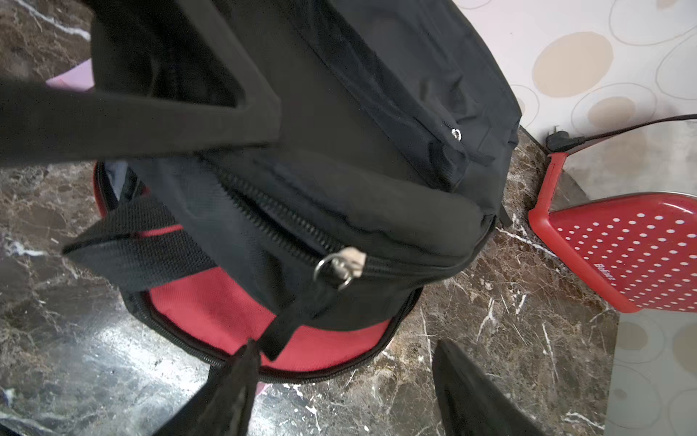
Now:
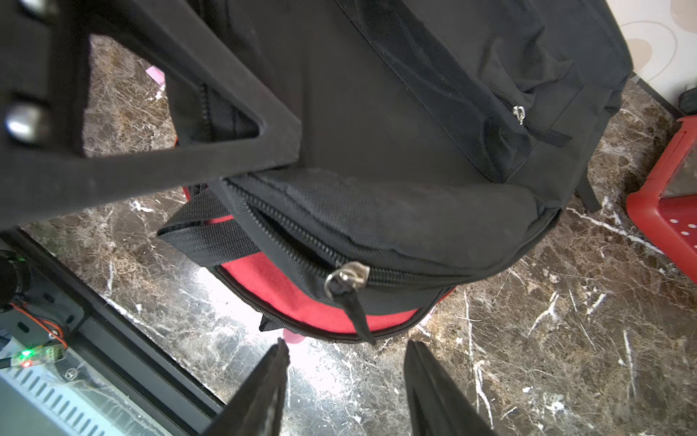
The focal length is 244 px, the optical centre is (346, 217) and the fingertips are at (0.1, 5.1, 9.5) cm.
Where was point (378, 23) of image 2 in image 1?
[333, 49]
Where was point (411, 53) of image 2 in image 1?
[364, 80]
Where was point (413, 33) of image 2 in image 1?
[365, 63]
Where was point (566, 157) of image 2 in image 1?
[491, 174]
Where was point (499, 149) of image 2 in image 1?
[443, 165]
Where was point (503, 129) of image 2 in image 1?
[446, 147]
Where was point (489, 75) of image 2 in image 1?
[430, 103]
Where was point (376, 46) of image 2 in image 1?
[333, 68]
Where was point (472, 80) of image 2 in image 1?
[418, 103]
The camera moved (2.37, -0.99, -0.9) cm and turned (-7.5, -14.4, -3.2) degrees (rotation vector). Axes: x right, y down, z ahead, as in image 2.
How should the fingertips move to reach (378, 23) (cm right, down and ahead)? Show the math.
Same point in image 1: (333, 49)
Lens distortion: small
Corrected for the turn = (333, 49) rotated by (7.5, 14.4, 3.2) degrees = (409, -7)
Disparity in x = 409 − 378 = 31 px
Pixels from centre = 409 − 346 = 63 px
Depth = (focal length × move right − pixels from centre × move ahead) ÷ disparity = (244 × 2.37 − 63 × (-0.9)) ÷ 31 = (578.28 − (-56.7)) ÷ 31 = 634.98 ÷ 31 = 20.5 cm
Right of the camera ≈ 2.7 cm
Down from the camera ≈ -15.2 cm
From the fingertips = (right, down, depth) − fingertips = (2.7, -15.2, 20.5) − (0.1, 5.1, 9.5) = (2.6, -20.3, 11.0) cm
Would closing now pinch that exact spot? no
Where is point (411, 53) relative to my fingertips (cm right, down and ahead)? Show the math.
Same point in image 1: (364, 80)
Lens distortion: small
Corrected for the turn = (364, 80) rotated by (7.5, 14.4, 3.2) degrees = (443, 27)
Disparity in x = 443 − 411 = 32 px
Pixels from centre = 443 − 346 = 97 px
Depth = (focal length × move right − pixels from centre × move ahead) ÷ disparity = (244 × 2.37 − 97 × (-0.9)) ÷ 32 = (578.28 − (-87.3)) ÷ 32 = 665.58 ÷ 32 = 20.8 cm
Right of the camera ≈ 5.5 cm
Down from the camera ≈ -13.0 cm
From the fingertips = (right, down, depth) − fingertips = (5.5, -13.0, 20.8) − (0.1, 5.1, 9.5) = (5.4, -18.1, 11.3) cm
Would closing now pinch that exact spot? no
